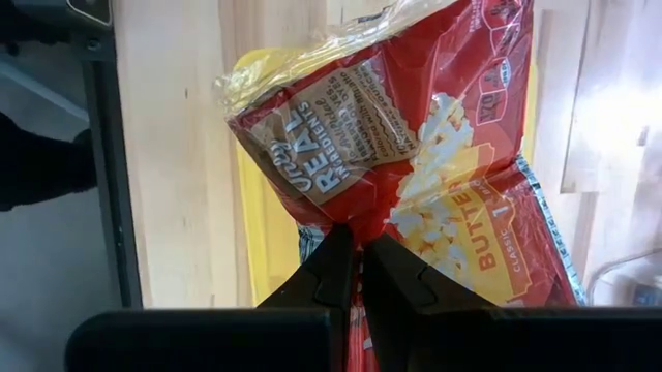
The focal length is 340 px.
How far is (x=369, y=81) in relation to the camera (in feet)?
0.294

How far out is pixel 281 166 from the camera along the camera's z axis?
91 mm

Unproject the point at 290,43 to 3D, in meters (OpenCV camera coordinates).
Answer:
(-0.027, -0.099, 0.239)

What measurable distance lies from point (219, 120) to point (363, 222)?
179 mm

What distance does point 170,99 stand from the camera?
0.232 meters

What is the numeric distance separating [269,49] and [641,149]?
0.354m

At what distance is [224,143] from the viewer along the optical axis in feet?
0.802

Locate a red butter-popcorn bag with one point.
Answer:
(434,176)

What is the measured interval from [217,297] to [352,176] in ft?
0.716

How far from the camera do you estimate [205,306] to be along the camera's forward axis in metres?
0.266

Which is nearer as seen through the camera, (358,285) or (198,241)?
(358,285)

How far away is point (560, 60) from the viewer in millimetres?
282

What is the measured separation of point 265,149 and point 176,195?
182 mm

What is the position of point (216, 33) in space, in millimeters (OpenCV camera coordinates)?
(-77, -103, 229)

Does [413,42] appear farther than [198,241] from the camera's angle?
No

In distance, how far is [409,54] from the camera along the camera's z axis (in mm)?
91

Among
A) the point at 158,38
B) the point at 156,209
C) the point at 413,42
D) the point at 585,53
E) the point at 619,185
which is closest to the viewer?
the point at 413,42

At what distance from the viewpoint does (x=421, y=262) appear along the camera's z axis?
76 millimetres
